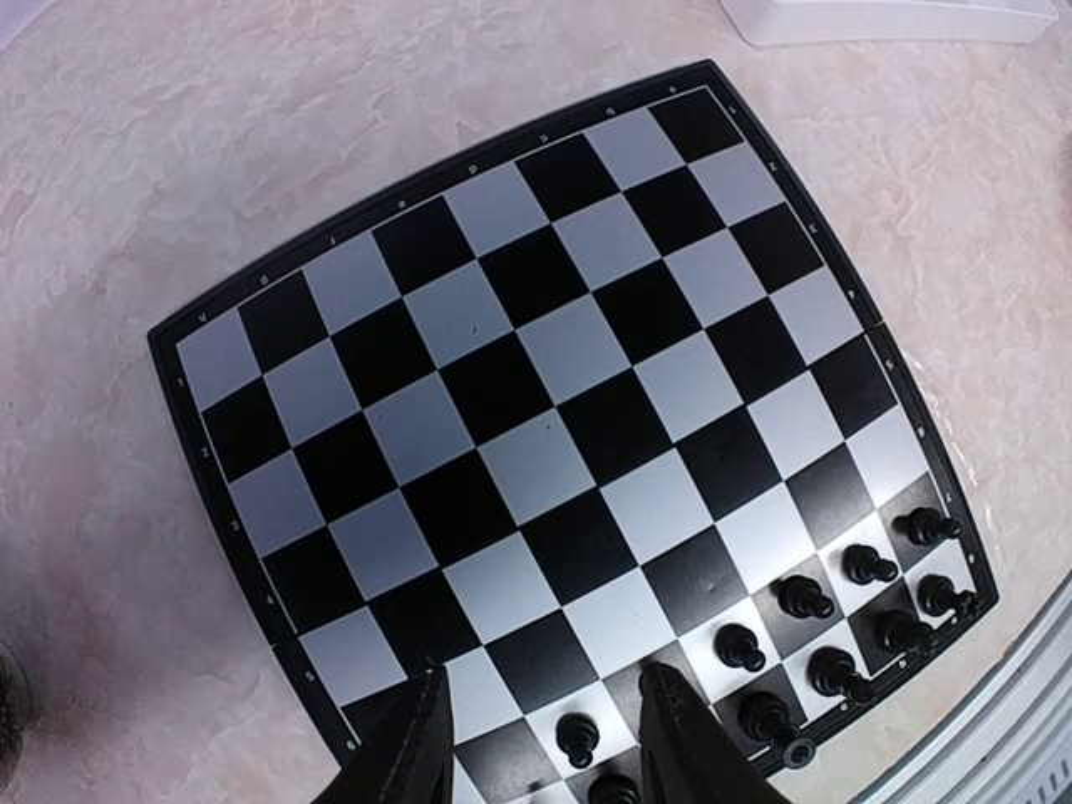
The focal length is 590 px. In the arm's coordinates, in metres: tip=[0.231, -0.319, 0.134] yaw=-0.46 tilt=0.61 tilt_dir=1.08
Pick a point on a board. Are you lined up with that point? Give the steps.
Board: pixel (523, 427)
Spot straight below the gripper: (537, 592)
Offset right in the image ≈ -0.003 m
Offset up in the image ≈ 0.059 m
Image right, in the arm's axes = (cos(yaw), sin(yaw)) = (cos(-0.46), sin(-0.46)) = (0.896, -0.444)
Image up, in the arm's axes = (-sin(yaw), cos(yaw)) = (0.444, 0.896)
Move = offset right × image right + offset up × image up = -0.003 × (0.896, -0.444) + 0.059 × (0.444, 0.896) = (0.024, 0.054) m
Target = tip + move = (0.231, -0.319) + (0.024, 0.054) = (0.255, -0.265) m
Distance to move = √(0.024² + 0.054²) = 0.059 m
Lined up (within 0.02 m)? 0.059 ≥ 0.02, so no
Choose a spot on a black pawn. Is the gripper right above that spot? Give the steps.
Black pawn: pixel (734, 644)
Spot straight below the gripper: (537, 592)
Offset right in the image ≈ 0.071 m
Offset up in the image ≈ -0.023 m
Image right, in the arm's axes = (cos(yaw), sin(yaw)) = (cos(-0.46), sin(-0.46)) = (0.896, -0.444)
Image up, in the arm's axes = (-sin(yaw), cos(yaw)) = (0.444, 0.896)
Move = offset right × image right + offset up × image up = 0.071 × (0.896, -0.444) + (-0.023) × (0.444, 0.896) = (0.053, -0.052) m
Target = tip + move = (0.231, -0.319) + (0.053, -0.052) = (0.284, -0.371) m
Distance to move = √(0.053² + (-0.052)²) = 0.074 m
Lined up (within 0.02 m)? 0.074 ≥ 0.02, so no
